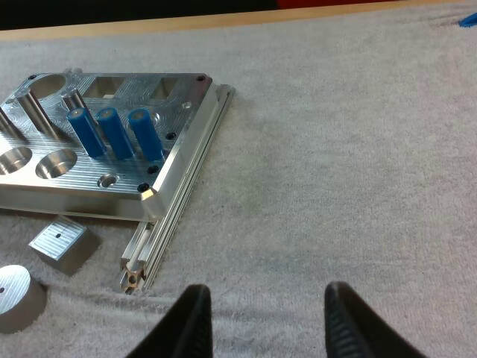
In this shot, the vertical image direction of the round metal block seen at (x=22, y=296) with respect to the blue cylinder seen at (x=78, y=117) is down.
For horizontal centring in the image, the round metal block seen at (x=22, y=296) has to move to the right.
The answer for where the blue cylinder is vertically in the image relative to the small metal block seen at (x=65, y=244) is up.
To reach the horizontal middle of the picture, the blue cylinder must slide right.
